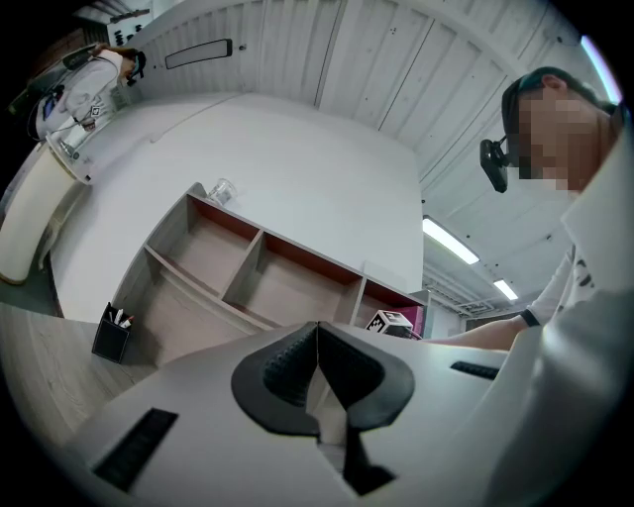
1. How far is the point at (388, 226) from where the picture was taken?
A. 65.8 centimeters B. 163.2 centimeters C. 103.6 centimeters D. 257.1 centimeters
A
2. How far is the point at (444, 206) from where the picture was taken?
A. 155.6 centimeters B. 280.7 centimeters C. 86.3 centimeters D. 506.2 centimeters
A
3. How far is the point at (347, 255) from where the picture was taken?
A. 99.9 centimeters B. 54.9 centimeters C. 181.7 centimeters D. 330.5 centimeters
B
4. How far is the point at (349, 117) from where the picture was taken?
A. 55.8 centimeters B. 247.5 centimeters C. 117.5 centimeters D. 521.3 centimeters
C
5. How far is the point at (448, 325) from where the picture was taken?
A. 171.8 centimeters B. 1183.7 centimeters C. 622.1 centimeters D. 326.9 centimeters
D
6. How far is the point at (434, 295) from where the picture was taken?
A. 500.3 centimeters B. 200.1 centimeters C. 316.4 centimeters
C
